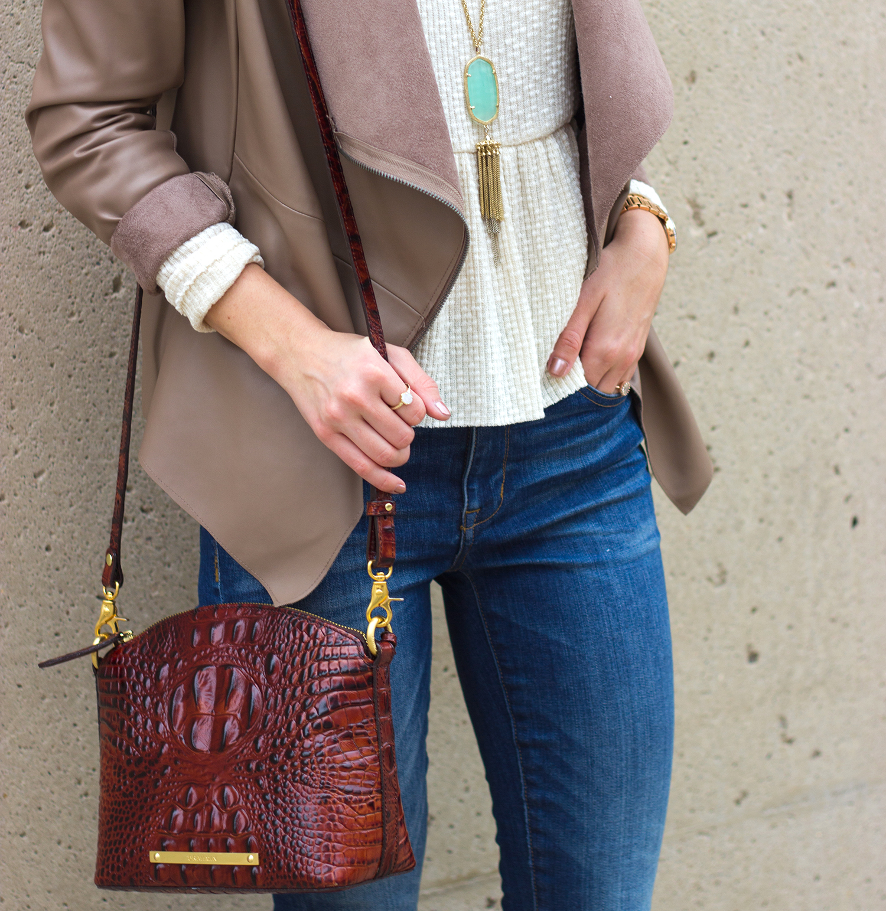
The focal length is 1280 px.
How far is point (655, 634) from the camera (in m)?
1.115
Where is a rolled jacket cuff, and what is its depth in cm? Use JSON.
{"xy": [169, 221], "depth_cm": 90.5}
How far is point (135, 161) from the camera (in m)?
0.915
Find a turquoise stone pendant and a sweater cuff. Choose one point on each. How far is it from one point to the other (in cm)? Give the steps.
Turquoise stone pendant: at (481, 89), depth ~ 97.9 cm
Sweater cuff: at (205, 271), depth ~ 91.0 cm
Offset across the image ~ 24.9 cm
Depth offset = 97.9 - 91.0 = 6.9 cm
Total distance = sqrt(offset across the image**2 + depth offset**2) = sqrt(24.9**2 + 6.9**2) = 25.8 cm
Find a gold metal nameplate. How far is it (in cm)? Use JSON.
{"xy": [203, 858], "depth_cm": 92.7}
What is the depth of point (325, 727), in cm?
92.4
